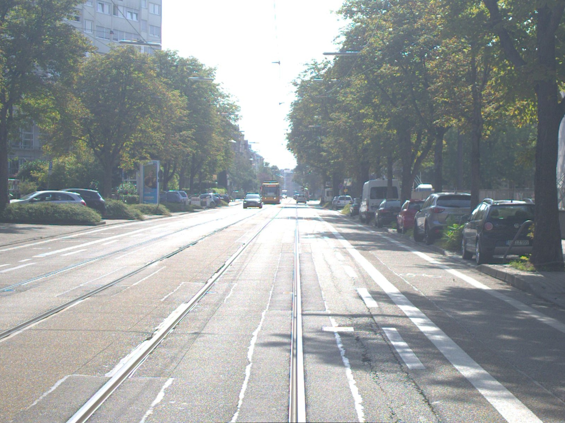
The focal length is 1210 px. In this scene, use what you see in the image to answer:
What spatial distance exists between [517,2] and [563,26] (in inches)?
155

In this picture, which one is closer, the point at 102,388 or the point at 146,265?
the point at 102,388

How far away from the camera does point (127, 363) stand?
10928 mm

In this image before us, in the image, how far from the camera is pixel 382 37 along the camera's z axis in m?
43.4

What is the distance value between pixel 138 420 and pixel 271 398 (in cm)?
127

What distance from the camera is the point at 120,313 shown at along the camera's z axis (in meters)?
15.3

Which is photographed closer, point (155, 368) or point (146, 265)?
point (155, 368)

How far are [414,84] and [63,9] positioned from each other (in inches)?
604

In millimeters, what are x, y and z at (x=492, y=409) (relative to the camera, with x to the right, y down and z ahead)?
(1523, 1430, 8768)

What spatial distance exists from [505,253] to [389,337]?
14.9 meters

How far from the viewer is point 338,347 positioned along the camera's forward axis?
40.0 feet

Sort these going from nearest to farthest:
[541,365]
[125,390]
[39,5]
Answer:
[125,390], [541,365], [39,5]

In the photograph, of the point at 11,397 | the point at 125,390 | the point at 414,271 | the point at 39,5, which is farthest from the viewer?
the point at 39,5

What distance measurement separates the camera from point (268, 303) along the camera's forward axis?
16936 mm

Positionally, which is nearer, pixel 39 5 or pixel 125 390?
pixel 125 390

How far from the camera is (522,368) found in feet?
36.7

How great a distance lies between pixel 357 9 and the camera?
53.8m

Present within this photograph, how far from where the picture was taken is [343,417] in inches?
333

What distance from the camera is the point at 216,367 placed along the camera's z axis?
35.0 ft

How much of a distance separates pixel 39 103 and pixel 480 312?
128ft

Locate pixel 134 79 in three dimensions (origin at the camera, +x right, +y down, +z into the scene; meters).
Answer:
(-9.22, -8.18, 75.69)

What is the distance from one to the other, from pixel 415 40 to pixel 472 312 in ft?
90.2

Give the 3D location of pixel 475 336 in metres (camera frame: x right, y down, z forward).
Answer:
(2.19, 1.41, 13.67)
